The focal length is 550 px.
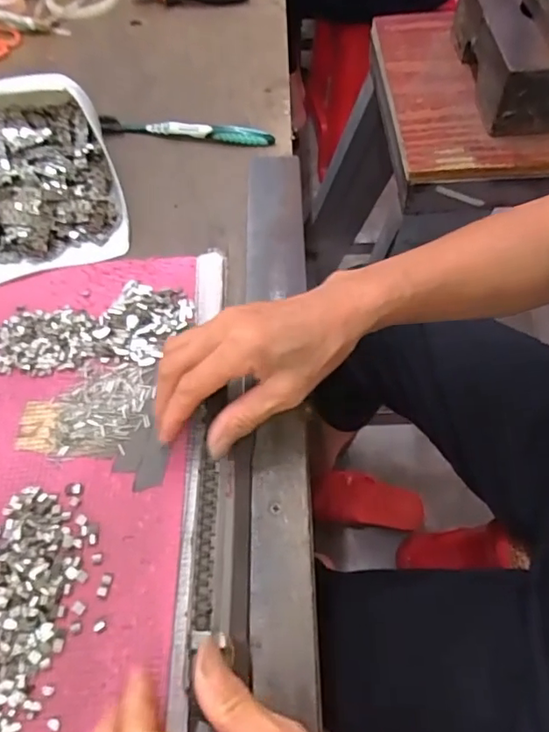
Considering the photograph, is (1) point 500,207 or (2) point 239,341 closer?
(2) point 239,341

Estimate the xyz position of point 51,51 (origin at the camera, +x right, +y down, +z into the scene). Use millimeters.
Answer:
(-276, -388, 635)

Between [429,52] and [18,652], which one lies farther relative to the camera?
[429,52]

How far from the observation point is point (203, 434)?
1.234ft

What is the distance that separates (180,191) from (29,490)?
0.283 meters

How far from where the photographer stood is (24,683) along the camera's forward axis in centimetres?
32.4

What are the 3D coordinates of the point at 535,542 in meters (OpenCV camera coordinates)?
(0.230, 0.151, 0.513)

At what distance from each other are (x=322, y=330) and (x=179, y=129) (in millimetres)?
316

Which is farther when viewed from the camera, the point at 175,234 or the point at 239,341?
the point at 175,234

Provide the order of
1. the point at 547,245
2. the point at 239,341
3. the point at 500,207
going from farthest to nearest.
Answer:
the point at 500,207 → the point at 547,245 → the point at 239,341

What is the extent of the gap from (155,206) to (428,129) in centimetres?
31.2

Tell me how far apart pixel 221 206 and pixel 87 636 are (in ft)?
1.096

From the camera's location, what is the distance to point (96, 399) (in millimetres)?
397

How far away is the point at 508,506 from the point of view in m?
0.537

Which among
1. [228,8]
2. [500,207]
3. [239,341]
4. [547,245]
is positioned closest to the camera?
[239,341]

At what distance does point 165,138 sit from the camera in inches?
21.10

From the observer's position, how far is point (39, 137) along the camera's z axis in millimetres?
458

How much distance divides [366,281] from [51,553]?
0.834 ft

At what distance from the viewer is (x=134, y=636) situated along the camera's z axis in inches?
13.14

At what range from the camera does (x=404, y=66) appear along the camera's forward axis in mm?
628

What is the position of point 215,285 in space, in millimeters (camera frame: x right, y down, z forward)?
(-47, -66, 436)

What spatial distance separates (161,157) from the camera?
1.732 feet

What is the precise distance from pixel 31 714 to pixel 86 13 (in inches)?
28.50
